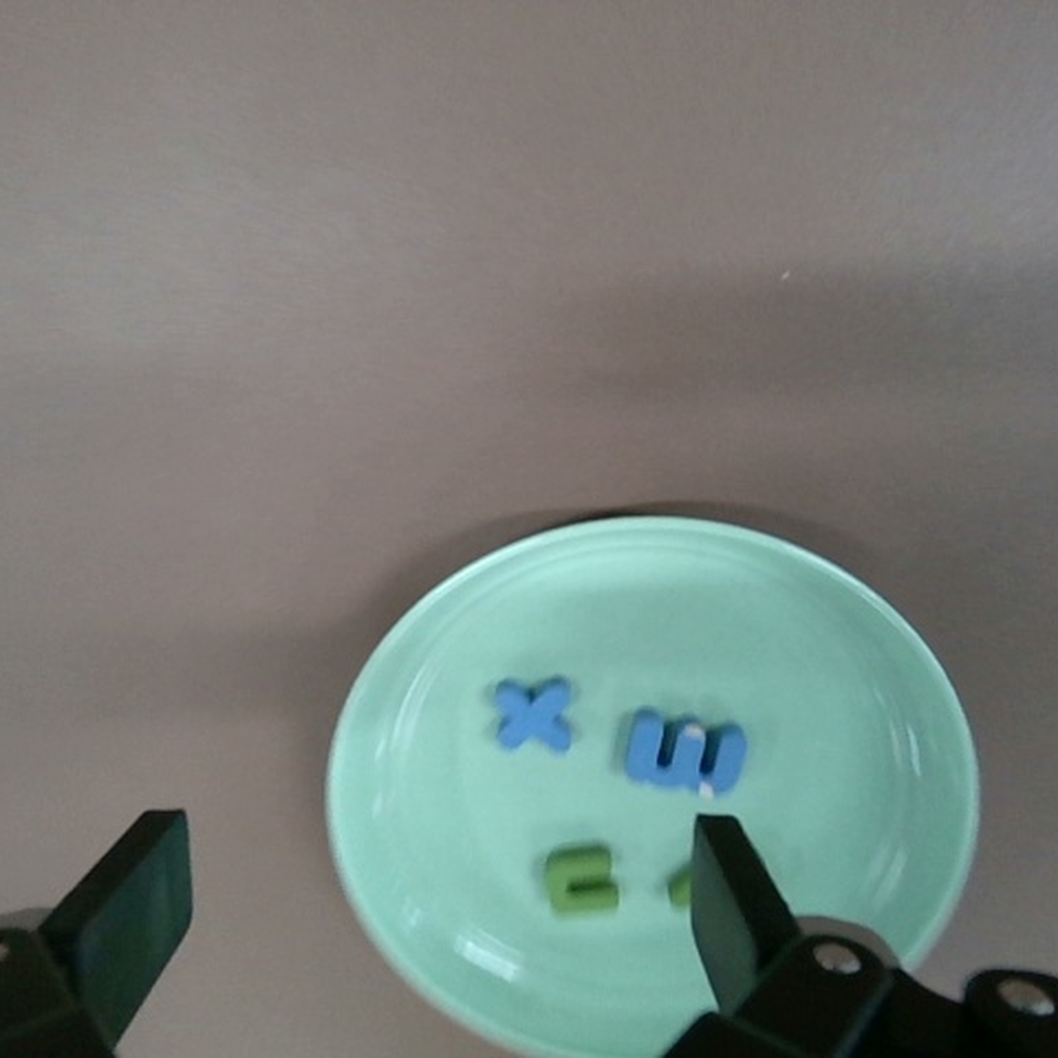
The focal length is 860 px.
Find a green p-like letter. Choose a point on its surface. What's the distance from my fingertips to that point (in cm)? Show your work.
Where the fingertips would meet: pixel (440, 861), depth ≈ 16.4 cm
Green p-like letter: pixel (583, 887), depth ≈ 29.7 cm
Ahead = object depth − fingertip depth = 29.7 − 16.4 = 13.3 cm
Right of the fingertips ≈ 4.1 cm
Down from the fingertips ≈ 5.9 cm
Straight-line distance = √(ahead² + right² + down²) = √(13.3² + 4.1² + 5.9²) = 15.1 cm
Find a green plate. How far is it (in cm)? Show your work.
Position in the image: (715, 622)
Edges: (344, 887), (940, 669)
Span in pixels = √((940 − 344)² + (887 − 669)²) = 635 px
Physical span ≈ 19.6 cm
Distance from the camera = focal length × physical span / span in pixels = 860 × 19.6 / 635 = 26.5 cm
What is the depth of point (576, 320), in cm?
25.2
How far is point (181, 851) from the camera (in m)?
0.149
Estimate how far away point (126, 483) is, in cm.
27.6
